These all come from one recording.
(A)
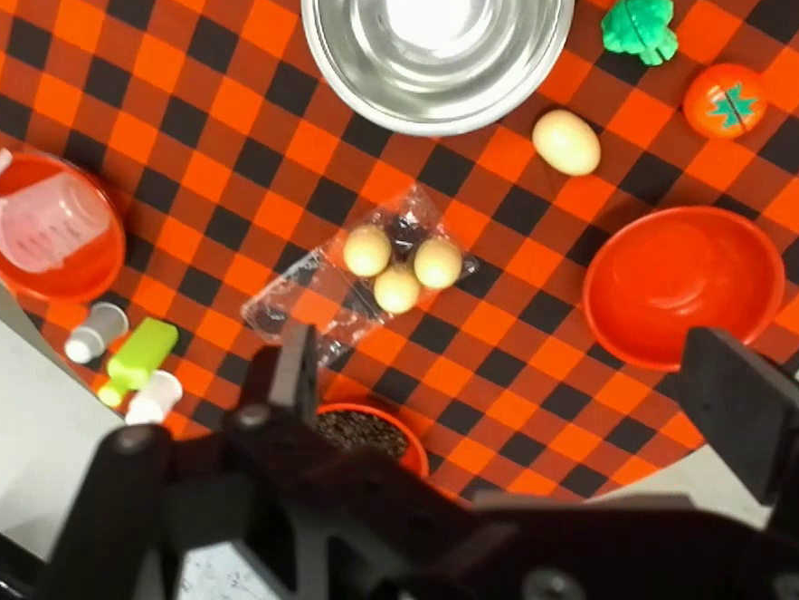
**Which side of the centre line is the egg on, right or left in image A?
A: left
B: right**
B

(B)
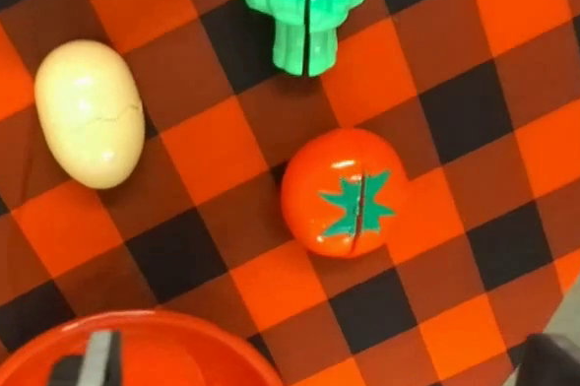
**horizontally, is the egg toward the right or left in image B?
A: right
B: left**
B

